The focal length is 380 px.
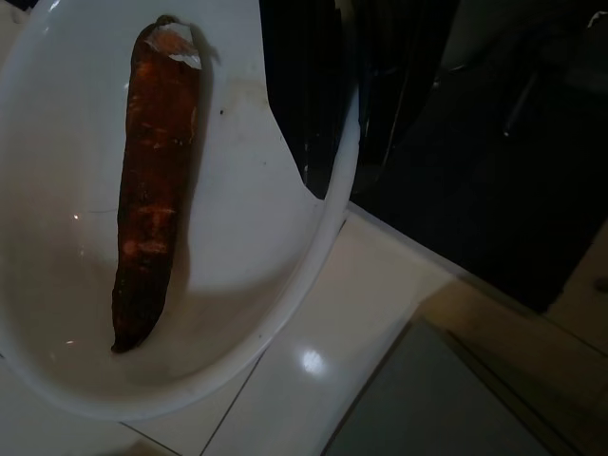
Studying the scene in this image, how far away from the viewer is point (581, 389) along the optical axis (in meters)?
0.789

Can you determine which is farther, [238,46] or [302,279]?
[238,46]

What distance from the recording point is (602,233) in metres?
0.713

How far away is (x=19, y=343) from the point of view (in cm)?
12.4

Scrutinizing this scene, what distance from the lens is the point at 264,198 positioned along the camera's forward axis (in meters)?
0.127

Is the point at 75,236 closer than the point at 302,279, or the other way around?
the point at 302,279

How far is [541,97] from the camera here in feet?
2.108

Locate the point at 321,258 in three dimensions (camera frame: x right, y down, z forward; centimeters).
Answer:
(0.4, 0.5, 8.5)

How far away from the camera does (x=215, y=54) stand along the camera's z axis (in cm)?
14.2

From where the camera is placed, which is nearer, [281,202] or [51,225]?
[281,202]

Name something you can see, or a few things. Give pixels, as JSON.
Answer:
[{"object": "white bowl", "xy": [285, 285]}]

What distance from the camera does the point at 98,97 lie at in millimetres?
165

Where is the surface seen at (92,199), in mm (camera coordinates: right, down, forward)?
(-96, -16, 169)

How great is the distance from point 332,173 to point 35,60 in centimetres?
15.0

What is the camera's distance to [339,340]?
0.729 m

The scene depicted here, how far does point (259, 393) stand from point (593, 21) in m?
0.892

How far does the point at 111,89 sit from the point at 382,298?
2.056 ft

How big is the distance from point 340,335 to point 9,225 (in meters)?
0.638
